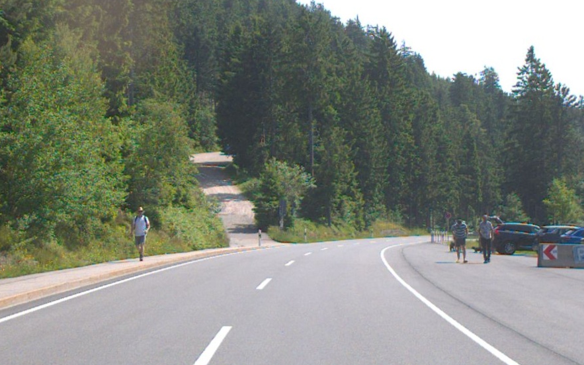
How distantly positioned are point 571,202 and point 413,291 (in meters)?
46.5

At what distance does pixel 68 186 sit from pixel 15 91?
6.63 metres

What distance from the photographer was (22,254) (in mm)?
30675

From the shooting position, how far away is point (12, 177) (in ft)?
110

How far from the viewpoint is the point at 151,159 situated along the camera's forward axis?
176 feet

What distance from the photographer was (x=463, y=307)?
62.4 ft

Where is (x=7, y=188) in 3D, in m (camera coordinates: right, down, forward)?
(-8.88, 0.19, 33.29)

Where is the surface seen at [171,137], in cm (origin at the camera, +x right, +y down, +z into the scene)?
(-604, -211, 5348)

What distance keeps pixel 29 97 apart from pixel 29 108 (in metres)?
0.31

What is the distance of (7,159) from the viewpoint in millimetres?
33378

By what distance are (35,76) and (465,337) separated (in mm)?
21963

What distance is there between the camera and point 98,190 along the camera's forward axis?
3763 cm

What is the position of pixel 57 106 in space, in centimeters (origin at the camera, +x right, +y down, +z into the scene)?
(-761, -235, 3457)

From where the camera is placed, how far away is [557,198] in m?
67.2

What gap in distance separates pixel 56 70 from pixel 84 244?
6382 mm

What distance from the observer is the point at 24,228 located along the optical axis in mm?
31060

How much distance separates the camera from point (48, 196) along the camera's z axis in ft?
109
